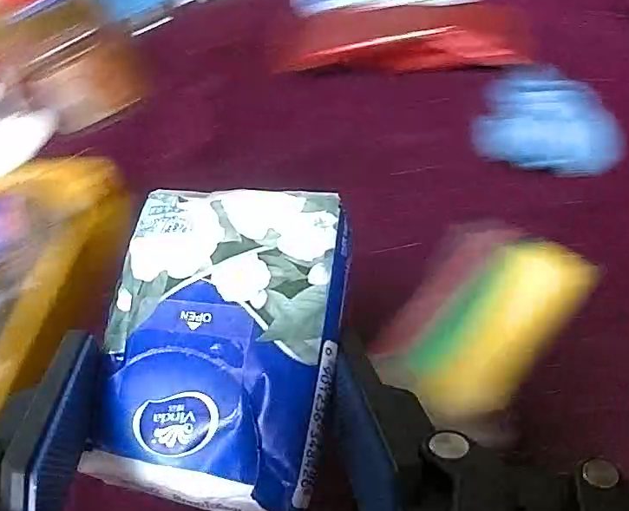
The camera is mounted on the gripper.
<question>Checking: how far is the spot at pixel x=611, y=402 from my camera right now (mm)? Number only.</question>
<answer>189</answer>
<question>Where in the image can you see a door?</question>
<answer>no door in view</answer>
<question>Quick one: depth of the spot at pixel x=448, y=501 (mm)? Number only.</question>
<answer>73</answer>
